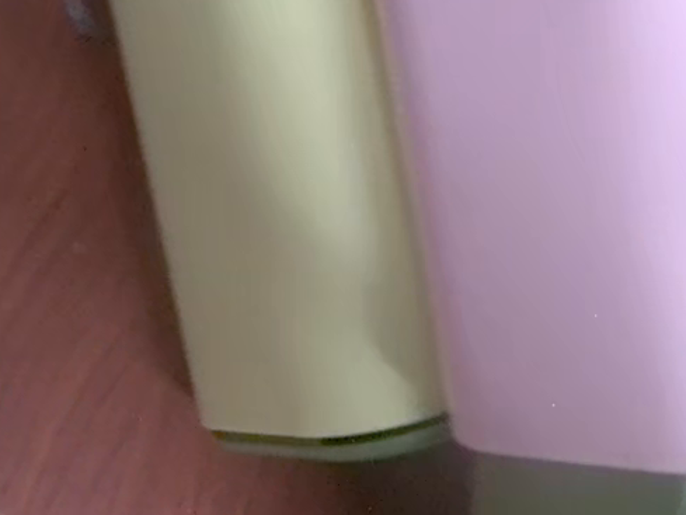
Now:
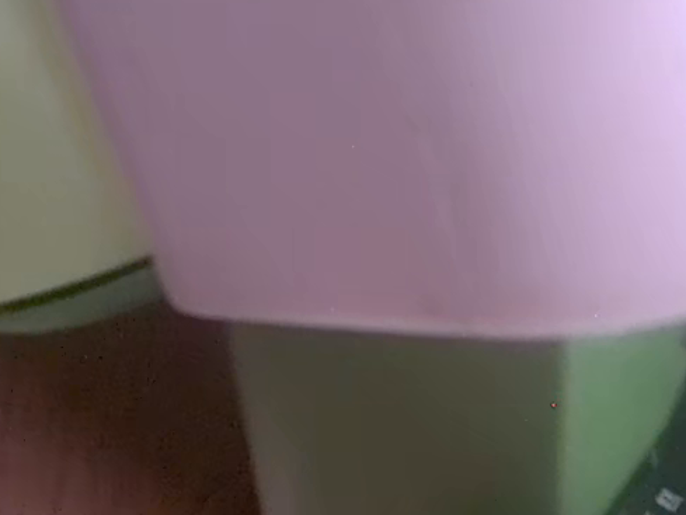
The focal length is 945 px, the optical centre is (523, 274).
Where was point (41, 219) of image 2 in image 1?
[371, 391]
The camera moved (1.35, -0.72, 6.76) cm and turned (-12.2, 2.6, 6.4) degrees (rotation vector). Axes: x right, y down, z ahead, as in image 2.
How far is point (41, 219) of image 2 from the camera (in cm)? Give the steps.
Match in image 1: (371, 391)
Lens distortion: small, but non-square pixels can throw off triangulation
Estimated depth ≈ 8.9 cm
